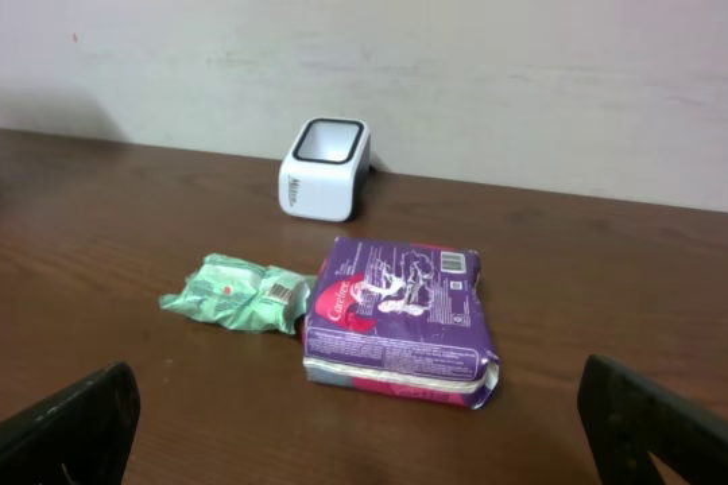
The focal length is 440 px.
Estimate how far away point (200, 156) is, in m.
0.686
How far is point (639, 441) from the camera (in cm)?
7.9
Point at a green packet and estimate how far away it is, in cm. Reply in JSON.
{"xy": [240, 295], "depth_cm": 33.9}
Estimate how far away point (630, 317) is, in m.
0.360
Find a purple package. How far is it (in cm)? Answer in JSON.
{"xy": [397, 329], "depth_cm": 27.4}
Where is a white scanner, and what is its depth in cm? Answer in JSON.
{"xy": [324, 167], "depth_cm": 47.7}
